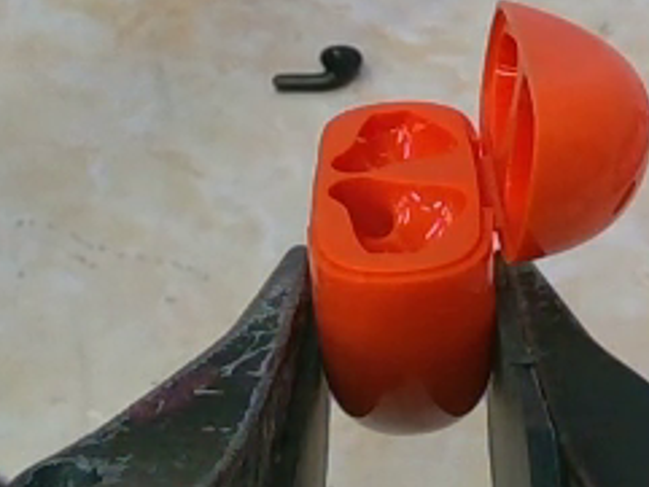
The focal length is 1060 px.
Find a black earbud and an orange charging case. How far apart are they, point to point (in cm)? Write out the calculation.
Black earbud: at (340, 60), depth ≈ 37.7 cm
Orange charging case: at (418, 189), depth ≈ 12.5 cm
Gap in the image plane ≈ 4.8 cm
Depth gap = 37.7 - 12.5 = 25.2 cm
Distance = √(gap in the image plane² + depth gap²) = √(4.8² + 25.2²) = 25.7 cm
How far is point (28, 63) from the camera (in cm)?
38.7
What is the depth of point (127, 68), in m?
0.384
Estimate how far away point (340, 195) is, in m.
0.127
